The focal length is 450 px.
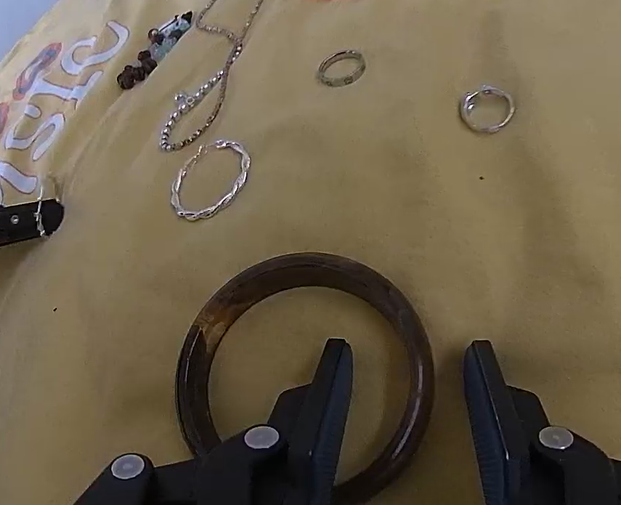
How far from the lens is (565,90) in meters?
0.130

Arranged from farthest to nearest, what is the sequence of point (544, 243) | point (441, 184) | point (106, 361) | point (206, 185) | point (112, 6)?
1. point (112, 6)
2. point (206, 185)
3. point (106, 361)
4. point (441, 184)
5. point (544, 243)

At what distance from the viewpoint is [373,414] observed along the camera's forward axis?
11.0 cm

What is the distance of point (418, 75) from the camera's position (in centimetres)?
16.2

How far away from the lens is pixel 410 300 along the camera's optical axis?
0.121 m

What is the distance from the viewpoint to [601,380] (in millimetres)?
88

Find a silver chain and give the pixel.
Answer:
(226, 70)

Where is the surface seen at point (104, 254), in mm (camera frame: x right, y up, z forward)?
(-95, -2, 189)

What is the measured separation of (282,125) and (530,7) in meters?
0.119

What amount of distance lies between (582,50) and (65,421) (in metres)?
0.249

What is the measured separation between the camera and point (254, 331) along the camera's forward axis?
0.451ft

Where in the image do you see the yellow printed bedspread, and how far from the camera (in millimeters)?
(616, 193), 107 millimeters

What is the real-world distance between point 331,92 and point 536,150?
88 millimetres

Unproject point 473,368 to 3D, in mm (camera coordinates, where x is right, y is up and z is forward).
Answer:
(36, -27, 95)

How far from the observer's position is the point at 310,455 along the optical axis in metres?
0.075

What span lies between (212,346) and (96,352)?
0.060 m

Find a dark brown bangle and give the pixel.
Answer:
[302, 383]

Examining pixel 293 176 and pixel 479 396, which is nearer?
pixel 479 396

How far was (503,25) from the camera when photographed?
6.15 inches

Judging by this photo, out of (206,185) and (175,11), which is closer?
(206,185)
